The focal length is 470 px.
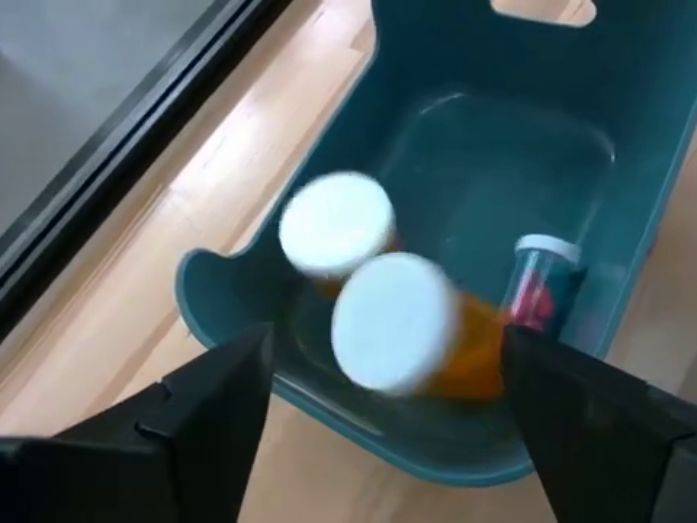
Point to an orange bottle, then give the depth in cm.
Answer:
[416,327], 13.9 cm

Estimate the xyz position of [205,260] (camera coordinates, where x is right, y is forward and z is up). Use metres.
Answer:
(-0.057, 0.187, 0.000)

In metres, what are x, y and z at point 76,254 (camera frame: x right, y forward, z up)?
(-0.176, 0.304, 0.004)

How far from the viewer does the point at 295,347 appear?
23.2 cm

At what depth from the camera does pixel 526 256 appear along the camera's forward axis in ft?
0.620

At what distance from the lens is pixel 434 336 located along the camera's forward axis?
0.137m

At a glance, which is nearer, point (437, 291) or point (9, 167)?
point (437, 291)

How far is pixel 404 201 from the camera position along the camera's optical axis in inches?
10.10

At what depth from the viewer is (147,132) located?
0.314m

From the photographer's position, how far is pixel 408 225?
9.82 inches

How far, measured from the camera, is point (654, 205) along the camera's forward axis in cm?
14.5

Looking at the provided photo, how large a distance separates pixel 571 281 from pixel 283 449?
0.148m

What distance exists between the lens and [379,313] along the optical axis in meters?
0.143

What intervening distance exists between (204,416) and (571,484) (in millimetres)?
62

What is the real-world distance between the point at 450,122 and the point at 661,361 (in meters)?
0.159

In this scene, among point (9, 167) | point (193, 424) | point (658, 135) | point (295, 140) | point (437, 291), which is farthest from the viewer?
point (9, 167)

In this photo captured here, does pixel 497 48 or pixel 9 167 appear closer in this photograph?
pixel 497 48
